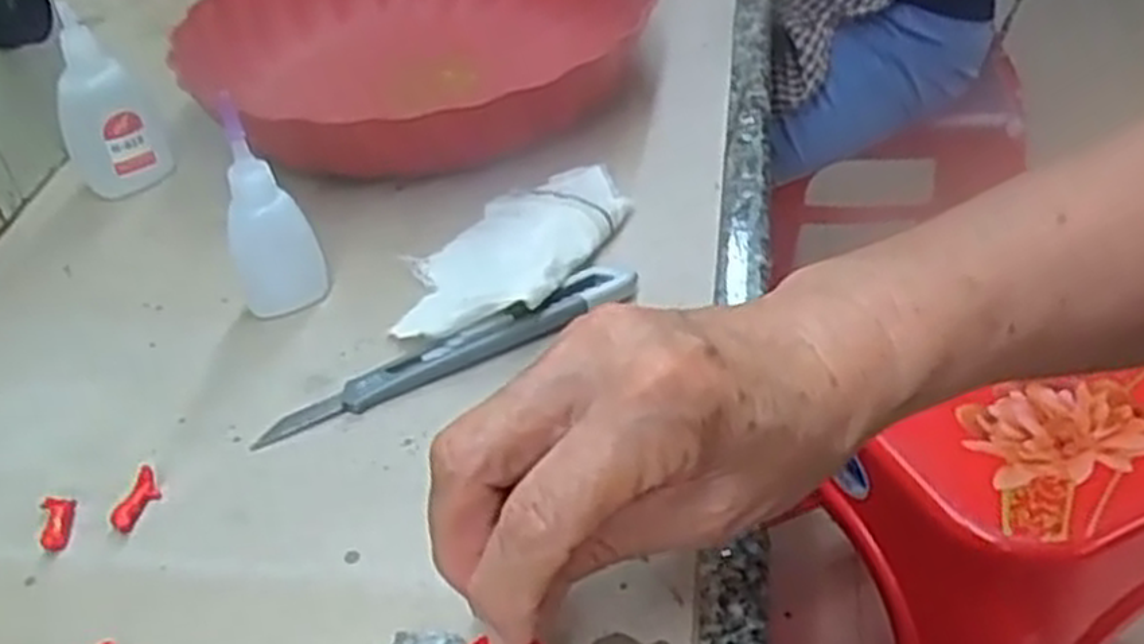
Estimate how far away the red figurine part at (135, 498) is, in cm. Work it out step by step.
Edges: (154, 468), (115, 530)
Real size across the line of sight ≈ 2.4 cm
Size in pixels = sqrt((154 - 115)^2 + (530 - 468)^2) = 73 px
Focal length ≈ 1070 px
Depth = focal length * real size / size in pixels = 1070 * 2.4 / 73 = 35.2 cm
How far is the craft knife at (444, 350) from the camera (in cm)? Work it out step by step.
Edges: (255, 442), (637, 273)
Real size across the line of sight ≈ 15.6 cm
Size in pixels = sqrt((637 - 255)^2 + (442 - 273)^2) = 418 px
Depth = focal length * real size / size in pixels = 1070 * 15.6 / 418 = 39.9 cm
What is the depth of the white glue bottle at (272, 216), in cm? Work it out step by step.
Edges: (226, 94), (294, 312)
Real size across the line of sight ≈ 8.9 cm
Size in pixels = sqrt((294 - 226)^2 + (312 - 94)^2) = 228 px
Depth = focal length * real size / size in pixels = 1070 * 8.9 / 228 = 41.8 cm
